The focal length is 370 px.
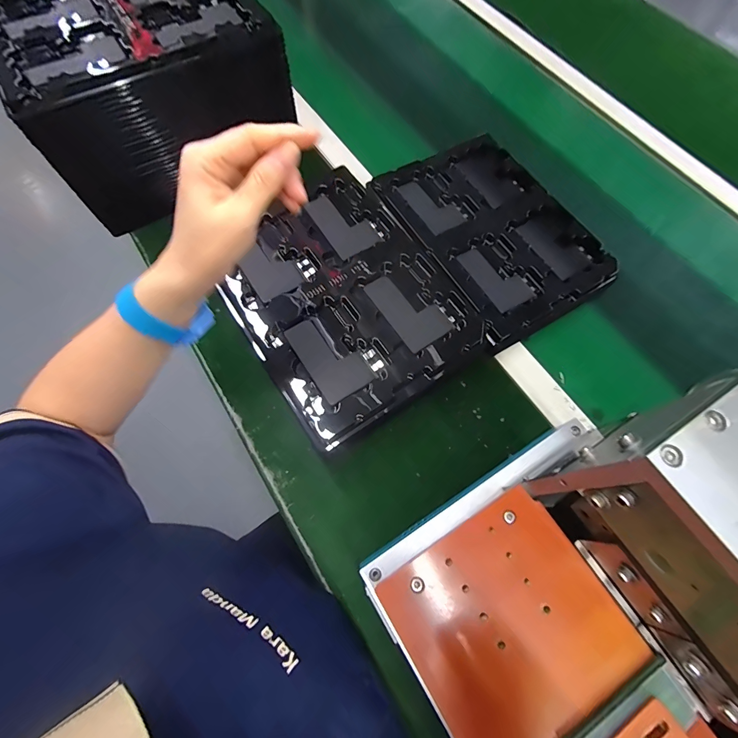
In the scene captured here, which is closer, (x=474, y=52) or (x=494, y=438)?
(x=494, y=438)

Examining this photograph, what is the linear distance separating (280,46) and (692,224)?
0.601 meters

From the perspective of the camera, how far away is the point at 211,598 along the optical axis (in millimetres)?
229

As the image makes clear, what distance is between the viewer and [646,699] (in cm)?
22.9

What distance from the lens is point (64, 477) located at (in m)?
0.254

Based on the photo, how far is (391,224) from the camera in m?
0.437

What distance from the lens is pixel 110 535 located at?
23.5 centimetres

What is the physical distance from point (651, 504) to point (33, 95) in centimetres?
60.7

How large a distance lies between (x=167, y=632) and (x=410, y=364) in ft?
0.893

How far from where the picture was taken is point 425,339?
0.384m

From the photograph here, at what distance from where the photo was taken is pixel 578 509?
263mm

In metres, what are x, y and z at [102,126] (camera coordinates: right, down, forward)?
(-0.297, -0.269, 0.411)

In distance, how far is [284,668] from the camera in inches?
8.13

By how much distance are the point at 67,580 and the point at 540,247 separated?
0.543m

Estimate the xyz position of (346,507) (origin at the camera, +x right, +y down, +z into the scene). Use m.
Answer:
(-0.024, 0.146, 0.390)

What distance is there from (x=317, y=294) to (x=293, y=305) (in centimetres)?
2.9

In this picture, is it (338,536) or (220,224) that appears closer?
(220,224)

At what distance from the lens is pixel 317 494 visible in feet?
1.283

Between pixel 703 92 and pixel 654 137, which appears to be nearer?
pixel 654 137

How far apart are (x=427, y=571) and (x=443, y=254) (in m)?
0.355

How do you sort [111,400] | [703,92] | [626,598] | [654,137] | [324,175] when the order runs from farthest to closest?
[703,92]
[654,137]
[324,175]
[111,400]
[626,598]

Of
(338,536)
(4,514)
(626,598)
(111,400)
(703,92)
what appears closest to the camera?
(4,514)

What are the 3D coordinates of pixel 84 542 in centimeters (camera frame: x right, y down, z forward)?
(-17.1, 10.4, 22.2)
